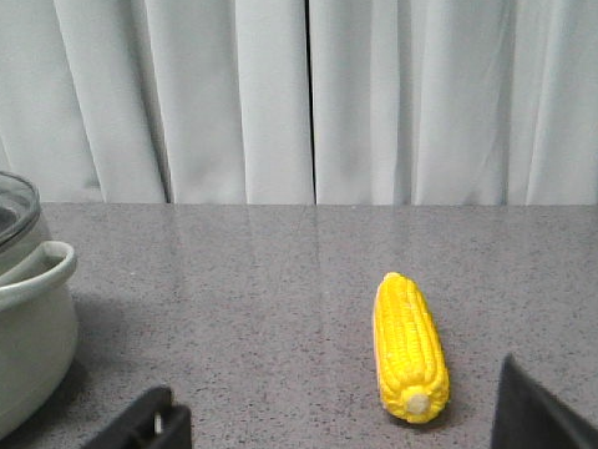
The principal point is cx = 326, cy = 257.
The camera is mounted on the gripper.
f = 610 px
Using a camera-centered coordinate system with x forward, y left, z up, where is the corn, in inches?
(16.2, -2.2, -2.6)

